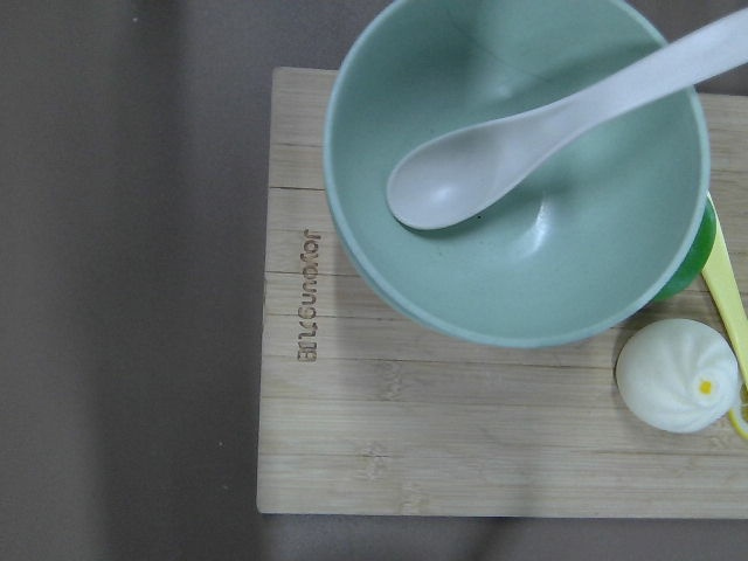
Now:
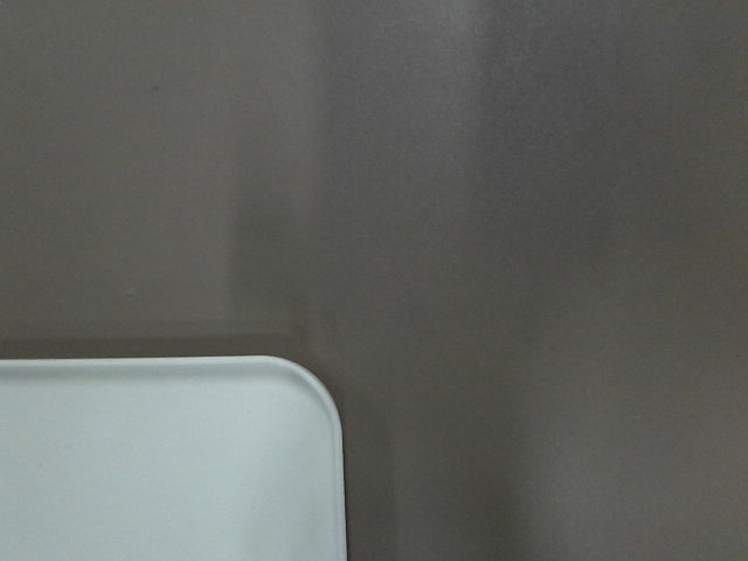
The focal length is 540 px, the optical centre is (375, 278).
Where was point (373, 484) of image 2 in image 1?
out of view
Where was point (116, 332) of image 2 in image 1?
out of view
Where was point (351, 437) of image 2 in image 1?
out of view
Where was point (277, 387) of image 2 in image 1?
out of view
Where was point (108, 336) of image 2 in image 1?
out of view
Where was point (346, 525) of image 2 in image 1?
out of view
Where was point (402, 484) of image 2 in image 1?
out of view
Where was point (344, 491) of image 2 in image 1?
out of view
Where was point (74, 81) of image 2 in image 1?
out of view
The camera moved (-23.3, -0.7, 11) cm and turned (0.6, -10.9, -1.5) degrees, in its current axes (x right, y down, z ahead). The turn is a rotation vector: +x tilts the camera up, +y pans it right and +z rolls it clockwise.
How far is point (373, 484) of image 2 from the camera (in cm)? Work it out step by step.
Same point in image 1: out of view, so can't triangulate
Depth by eye ≈ 23.4 cm
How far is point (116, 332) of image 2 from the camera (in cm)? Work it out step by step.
Same point in image 1: out of view, so can't triangulate
Depth by eye ≈ 24.8 cm
